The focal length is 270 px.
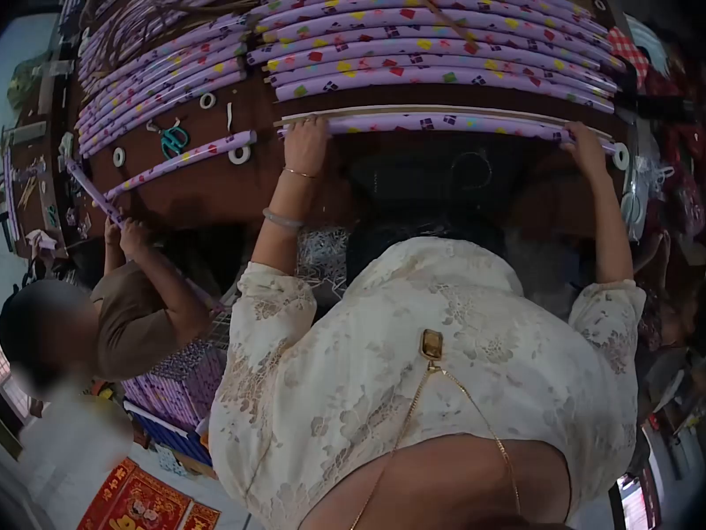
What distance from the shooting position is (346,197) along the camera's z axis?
51.4cm

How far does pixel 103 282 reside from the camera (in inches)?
20.07

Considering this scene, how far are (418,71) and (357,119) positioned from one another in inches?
5.56

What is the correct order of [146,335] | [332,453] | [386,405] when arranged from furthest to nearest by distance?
[146,335] > [386,405] > [332,453]

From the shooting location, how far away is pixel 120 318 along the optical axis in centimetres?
45.9

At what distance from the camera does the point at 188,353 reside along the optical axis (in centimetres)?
116.6

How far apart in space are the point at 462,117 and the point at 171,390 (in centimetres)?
151.6

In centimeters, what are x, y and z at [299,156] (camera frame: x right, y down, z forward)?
(-8.2, -16.8, 39.0)

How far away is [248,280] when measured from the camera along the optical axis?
366 millimetres

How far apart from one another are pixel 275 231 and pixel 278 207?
37mm

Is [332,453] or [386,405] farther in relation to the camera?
[386,405]

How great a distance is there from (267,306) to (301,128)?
0.923 feet

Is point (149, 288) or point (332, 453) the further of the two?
point (149, 288)

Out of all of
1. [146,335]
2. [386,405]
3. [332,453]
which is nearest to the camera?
[332,453]

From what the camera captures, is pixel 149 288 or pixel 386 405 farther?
pixel 149 288

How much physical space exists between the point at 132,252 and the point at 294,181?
0.49 metres

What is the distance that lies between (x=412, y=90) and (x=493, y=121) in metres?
0.15

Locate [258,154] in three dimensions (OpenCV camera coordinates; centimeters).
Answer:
(-19.1, -22.6, 49.5)

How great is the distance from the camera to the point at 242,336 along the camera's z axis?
27.8cm

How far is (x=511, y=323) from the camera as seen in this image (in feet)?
0.65

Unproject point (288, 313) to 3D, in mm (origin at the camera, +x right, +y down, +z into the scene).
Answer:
(-69, 52, 279)

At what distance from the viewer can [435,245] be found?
336mm

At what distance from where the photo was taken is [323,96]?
0.42 metres
